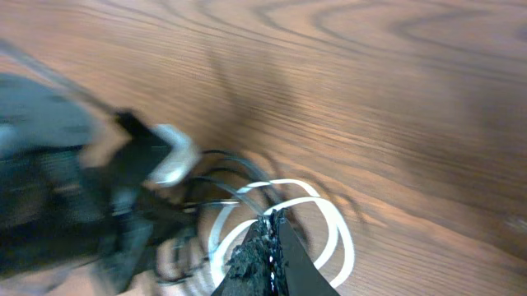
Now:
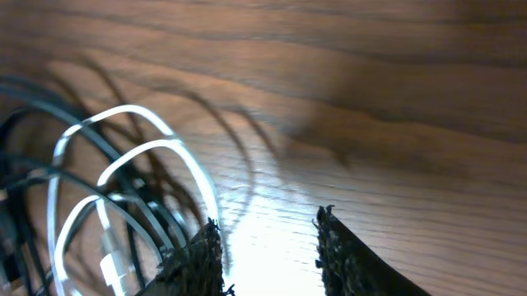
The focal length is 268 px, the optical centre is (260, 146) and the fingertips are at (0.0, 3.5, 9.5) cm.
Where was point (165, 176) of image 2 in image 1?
[296, 220]
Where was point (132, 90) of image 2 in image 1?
[287, 174]
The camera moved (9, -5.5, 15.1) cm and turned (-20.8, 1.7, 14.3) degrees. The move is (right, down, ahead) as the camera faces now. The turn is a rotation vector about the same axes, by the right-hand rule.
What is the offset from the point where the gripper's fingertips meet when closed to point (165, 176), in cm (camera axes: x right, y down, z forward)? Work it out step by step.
Match in image 1: (296, 220)
Lens distortion: small
Corrected for the turn = (296, 220) rotated by (20.8, -1.7, -14.3) degrees = (292, 112)
Parallax in x = 292 − 165 = 127 px
Pixels from centre = 292 − 260 = 32 px
Depth = (focal length × move right − pixels from centre × move ahead) ÷ parallax = (268 × 9 − 32 × 15.1) ÷ 127 = (2412 − 483.2) ÷ 127 = 1928.8 ÷ 127 = 15.2 cm
Right of the camera = (x − centre x) × depth ÷ focal length = (165 − 260) × 15.2 ÷ 268 = -5.4 cm
Down from the camera = (y − centre y) × depth ÷ focal length = (176 − 146) × 15.2 ÷ 268 = 1.7 cm
From the fingertips = (right, down, depth) − fingertips = (-5.4, 1.7, 15.2) − (0.0, 3.5, 9.5) = (-5.4, -1.8, 5.7) cm
Between the fingers? no
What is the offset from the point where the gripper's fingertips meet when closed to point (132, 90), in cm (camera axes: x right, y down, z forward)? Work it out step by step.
Match in image 1: (287, 174)
Lens distortion: small
Corrected for the turn = (287, 174) rotated by (20.8, -1.7, -14.3) degrees = (274, 69)
Parallax in x = 274 − 132 = 142 px
Pixels from centre = 274 − 260 = 14 px
Depth = (focal length × move right − pixels from centre × move ahead) ÷ parallax = (268 × 9 − 14 × 15.1) ÷ 142 = (2412 − 211.4) ÷ 142 = 2200.6 ÷ 142 = 15.5 cm
Right of the camera = (x − centre x) × depth ÷ focal length = (132 − 260) × 15.5 ÷ 268 = -7.4 cm
Down from the camera = (y − centre y) × depth ÷ focal length = (90 − 146) × 15.5 ÷ 268 = -3.2 cm
From the fingertips = (right, down, depth) − fingertips = (-7.4, -3.2, 15.5) − (0.0, 3.5, 9.5) = (-7.4, -6.7, 6.0) cm
Between the fingers? no
